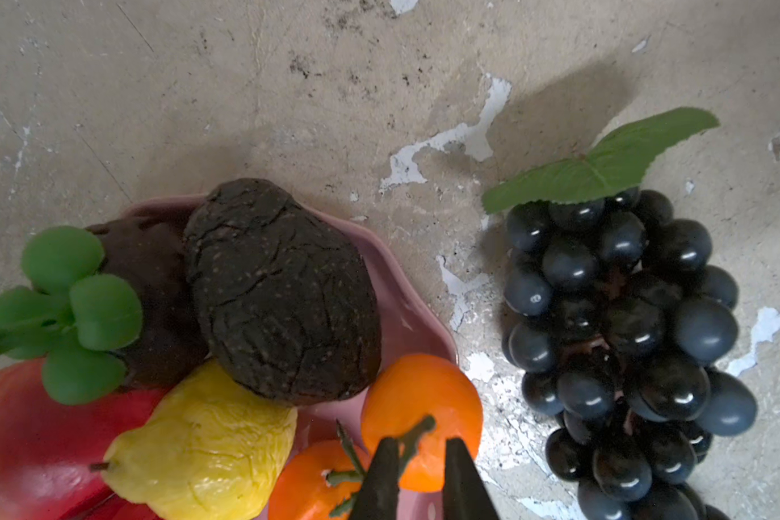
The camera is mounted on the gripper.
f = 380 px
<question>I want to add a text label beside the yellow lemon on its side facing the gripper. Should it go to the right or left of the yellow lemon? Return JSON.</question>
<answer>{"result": "right"}</answer>
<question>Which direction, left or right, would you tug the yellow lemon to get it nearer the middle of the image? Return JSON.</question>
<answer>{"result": "right"}</answer>
